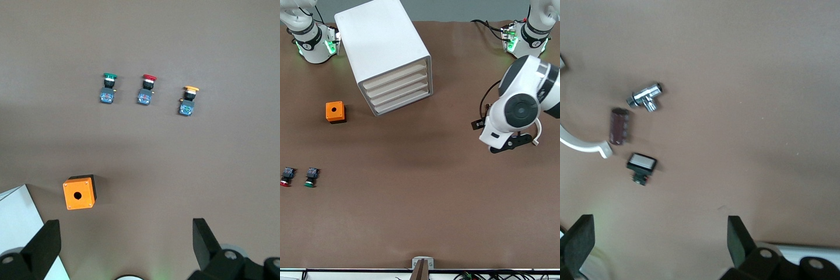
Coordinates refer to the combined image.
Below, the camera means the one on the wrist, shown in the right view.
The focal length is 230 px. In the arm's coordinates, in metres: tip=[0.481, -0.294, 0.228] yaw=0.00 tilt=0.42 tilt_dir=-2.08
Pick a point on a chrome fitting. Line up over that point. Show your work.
Chrome fitting: pixel (645, 98)
Spot straight below the gripper: (698, 118)
Offset right in the image ≈ -0.083 m
Offset up in the image ≈ 0.035 m
Image right, in the arm's axes = (cos(yaw), sin(yaw)) = (cos(0.00), sin(0.00)) = (1.000, 0.000)
Image up, in the arm's axes = (-sin(yaw), cos(yaw)) = (0.000, 1.000)
Move = offset right · image right + offset up · image up = -0.083 · (1.000, 0.000) + 0.035 · (0.000, 1.000) = (-0.083, 0.035) m
New position = tip + move = (0.481, -0.294) + (-0.083, 0.035) = (0.398, -0.259) m
Length of the move = √((-0.083)² + 0.035²) = 0.090 m
Already lined up (within 0.02 m)? 0.090 ≥ 0.02, so no
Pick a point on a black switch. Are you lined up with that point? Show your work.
Black switch: pixel (642, 166)
Spot straight below the gripper: (698, 118)
Offset right in the image ≈ -0.097 m
Offset up in the image ≈ -0.087 m
Image right, in the arm's axes = (cos(yaw), sin(yaw)) = (cos(0.00), sin(0.00)) = (1.000, 0.000)
Image up, in the arm's axes = (-sin(yaw), cos(yaw)) = (0.000, 1.000)
Move = offset right · image right + offset up · image up = -0.097 · (1.000, 0.000) + (-0.087) · (0.000, 1.000) = (-0.097, -0.087) m
New position = tip + move = (0.481, -0.294) + (-0.097, -0.087) = (0.384, -0.381) m
Length of the move = √((-0.097)² + (-0.087)²) = 0.130 m
Lined up (within 0.02 m)? 0.130 ≥ 0.02, so no
